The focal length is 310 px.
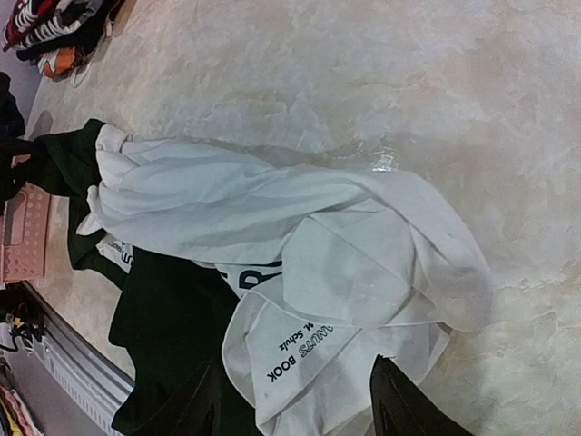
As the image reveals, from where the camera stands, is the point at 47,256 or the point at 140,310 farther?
the point at 47,256

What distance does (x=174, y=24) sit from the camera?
316mm

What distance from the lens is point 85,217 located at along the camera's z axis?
306mm

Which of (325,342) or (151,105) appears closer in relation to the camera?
(325,342)

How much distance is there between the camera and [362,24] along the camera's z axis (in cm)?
22.7

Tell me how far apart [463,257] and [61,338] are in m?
0.53

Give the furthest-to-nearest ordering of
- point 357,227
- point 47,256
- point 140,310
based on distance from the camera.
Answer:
point 47,256, point 140,310, point 357,227

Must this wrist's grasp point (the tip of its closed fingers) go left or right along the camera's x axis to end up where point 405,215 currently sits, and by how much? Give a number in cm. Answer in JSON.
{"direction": "right", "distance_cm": 4.8}

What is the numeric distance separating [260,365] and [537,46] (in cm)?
31.5

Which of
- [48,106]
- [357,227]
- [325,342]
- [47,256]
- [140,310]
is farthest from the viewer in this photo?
[48,106]

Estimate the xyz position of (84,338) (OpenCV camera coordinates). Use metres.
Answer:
(-0.286, 0.167, 0.339)

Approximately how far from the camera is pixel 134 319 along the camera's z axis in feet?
0.86

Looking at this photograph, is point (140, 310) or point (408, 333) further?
point (140, 310)

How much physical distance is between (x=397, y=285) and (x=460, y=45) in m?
0.20

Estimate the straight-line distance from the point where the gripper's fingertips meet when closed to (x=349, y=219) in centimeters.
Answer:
8.1

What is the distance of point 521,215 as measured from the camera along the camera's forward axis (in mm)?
174

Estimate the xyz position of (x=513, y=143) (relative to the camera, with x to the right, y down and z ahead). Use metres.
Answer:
(0.159, -0.053, 0.179)

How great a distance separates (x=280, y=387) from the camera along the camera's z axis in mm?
164

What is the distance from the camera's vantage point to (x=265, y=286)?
19.2 cm

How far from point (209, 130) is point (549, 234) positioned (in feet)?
0.97

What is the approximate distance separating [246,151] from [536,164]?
0.757 feet

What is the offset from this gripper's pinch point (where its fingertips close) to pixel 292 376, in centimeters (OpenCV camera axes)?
(-0.1, 4.0, 7.1)

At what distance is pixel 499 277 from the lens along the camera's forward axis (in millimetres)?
177

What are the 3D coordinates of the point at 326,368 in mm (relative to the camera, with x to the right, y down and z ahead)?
(20, 88, 165)

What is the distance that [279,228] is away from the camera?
0.18 m

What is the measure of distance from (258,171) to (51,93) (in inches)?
21.74

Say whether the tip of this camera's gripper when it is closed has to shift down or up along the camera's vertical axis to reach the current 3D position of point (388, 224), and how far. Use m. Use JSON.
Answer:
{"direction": "up", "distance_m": 0.049}
